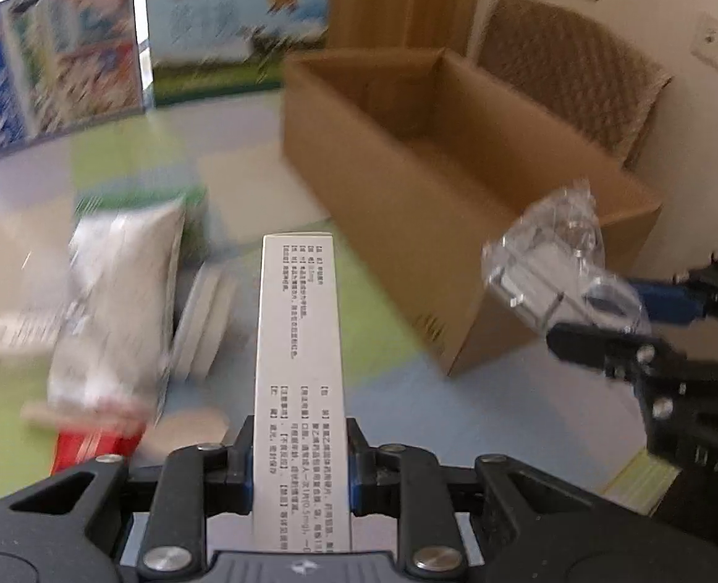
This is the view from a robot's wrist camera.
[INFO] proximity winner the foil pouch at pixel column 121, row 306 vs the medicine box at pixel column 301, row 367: The medicine box
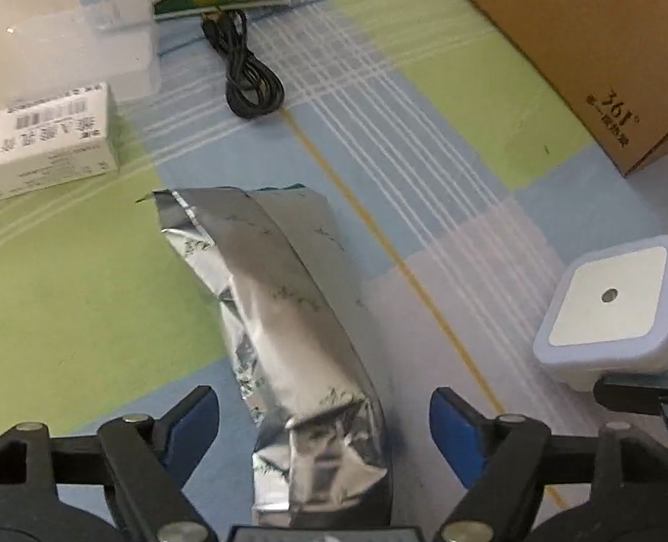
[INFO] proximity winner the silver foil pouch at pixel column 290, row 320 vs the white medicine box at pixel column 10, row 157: The silver foil pouch
